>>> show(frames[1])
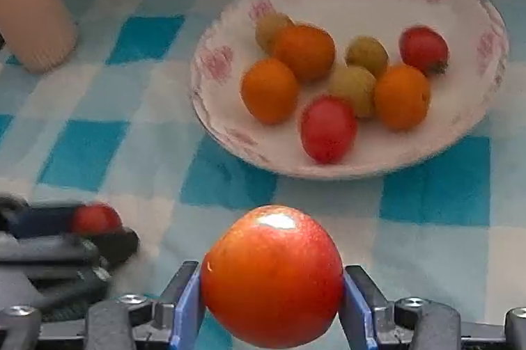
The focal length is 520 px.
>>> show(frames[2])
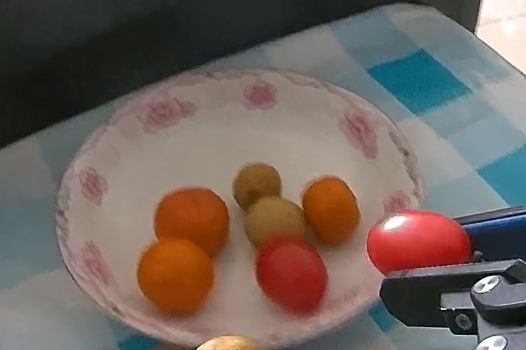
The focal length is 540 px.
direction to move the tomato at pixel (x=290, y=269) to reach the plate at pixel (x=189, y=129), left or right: left
